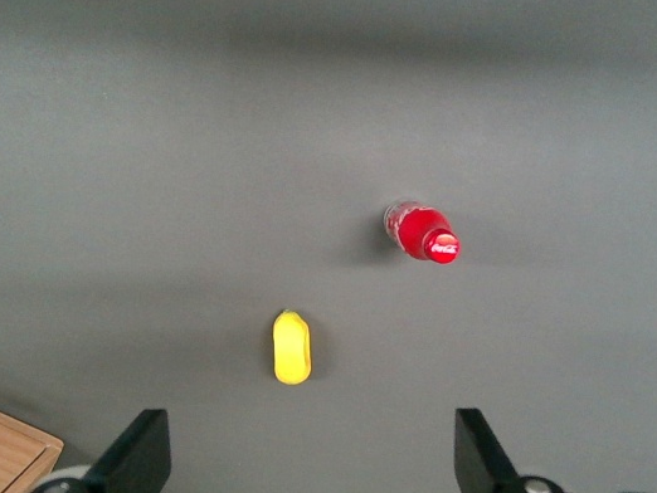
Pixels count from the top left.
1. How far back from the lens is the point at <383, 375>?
63.3 centimetres
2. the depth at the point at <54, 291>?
60.2 centimetres
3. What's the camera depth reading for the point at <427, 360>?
63.1 centimetres
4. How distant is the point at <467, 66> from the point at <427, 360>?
35.8 centimetres
